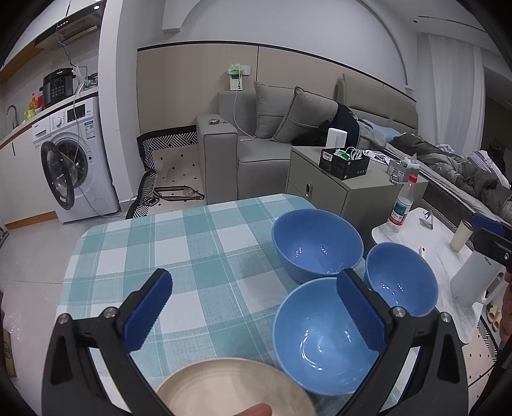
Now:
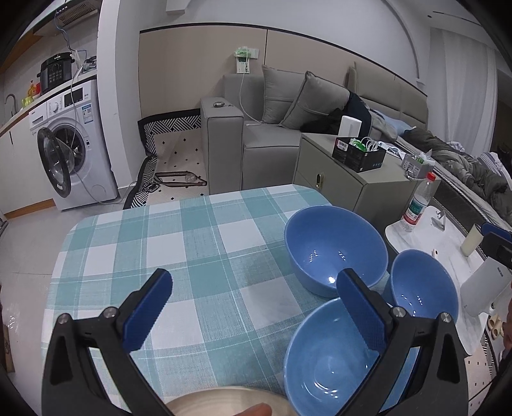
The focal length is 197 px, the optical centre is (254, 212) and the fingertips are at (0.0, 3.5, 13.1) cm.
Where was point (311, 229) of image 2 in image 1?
[296, 228]
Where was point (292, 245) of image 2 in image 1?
[280, 243]
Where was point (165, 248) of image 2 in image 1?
[172, 249]
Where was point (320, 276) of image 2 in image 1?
[306, 268]
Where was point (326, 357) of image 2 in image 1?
[314, 336]
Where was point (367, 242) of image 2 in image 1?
[345, 237]
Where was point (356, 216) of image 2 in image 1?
[336, 216]
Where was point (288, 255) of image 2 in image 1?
[277, 251]
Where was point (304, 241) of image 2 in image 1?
[290, 239]
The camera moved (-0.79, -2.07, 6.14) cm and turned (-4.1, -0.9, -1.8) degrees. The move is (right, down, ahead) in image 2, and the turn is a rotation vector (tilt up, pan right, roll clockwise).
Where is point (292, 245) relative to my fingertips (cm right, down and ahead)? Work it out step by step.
In image 1: (280, 243)
Lens distortion: too large to triangulate
Estimated depth ≈ 28.9 cm
Right of the camera ≈ 5.7 cm
Down from the camera ≈ 5.0 cm
From the fingertips = (right, down, depth) − fingertips = (5.7, 5.0, 28.9) − (0.0, 3.5, 13.1) = (5.7, 1.5, 15.8) cm
Between the fingers? no
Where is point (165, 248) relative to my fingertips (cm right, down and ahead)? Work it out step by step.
In image 1: (172, 249)
Lens distortion: small
Without the rotation = (172, 249) rotated by (4.1, 0.9, 1.8) degrees = (176, 232)
Parallax in y = 232 − 248 = -16 px
Pixels from centre = 232 − 212 = 20 px
Depth = (focal length × move down − pixels from centre × move ahead) ÷ parallax = (197 × (-2.07) − 20 × 6.14) ÷ (-16) = (-407.79 − 122.8) ÷ (-16) = -530.59 ÷ (-16) = 33.2 cm
Right of the camera ≈ -16.4 cm
Down from the camera ≈ 6.6 cm
From the fingertips = (right, down, depth) − fingertips = (-16.4, 6.6, 33.2) − (0.0, 3.5, 13.1) = (-16.4, 3.1, 20.1) cm
Between the fingers? no
